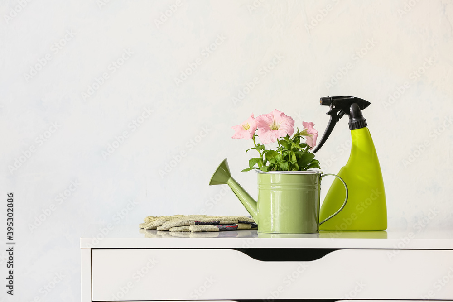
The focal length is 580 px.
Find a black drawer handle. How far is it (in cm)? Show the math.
Position in the image: (286, 254)
Edges: (231, 248), (340, 248)
Size in the image = 340 - 231 = 109 px
Actual size ≈ 19.6 cm
Distance from the camera = focal length * actual size / size in the image = 580 * 19.6 / 109 = 104.3 cm
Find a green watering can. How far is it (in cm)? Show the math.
Position in the image: (281, 199)
Edges: (209, 181), (337, 213)
Size in the image = sqrt((337 - 209)^2 + (213 - 181)^2) = 132 px
Actual size ≈ 25.0 cm
Distance from the camera = focal length * actual size / size in the image = 580 * 25.0 / 132 = 109.8 cm
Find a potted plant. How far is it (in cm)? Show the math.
Position in the image: (280, 174)
Edges: (263, 114), (295, 232)
Size in the image = sqrt((295 - 263)^2 + (232 - 114)^2) = 122 px
Actual size ≈ 23.5 cm
Distance from the camera = focal length * actual size / size in the image = 580 * 23.5 / 122 = 111.7 cm
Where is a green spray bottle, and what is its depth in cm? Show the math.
Position in the image: (354, 173)
Edges: (348, 96), (359, 229)
Size in the image = sqrt((359 - 348)^2 + (229 - 96)^2) = 133 px
Actual size ≈ 27.3 cm
Distance from the camera = focal length * actual size / size in the image = 580 * 27.3 / 133 = 119.1 cm
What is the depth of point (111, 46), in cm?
148.2
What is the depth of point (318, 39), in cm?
149.3
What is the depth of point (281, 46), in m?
1.492
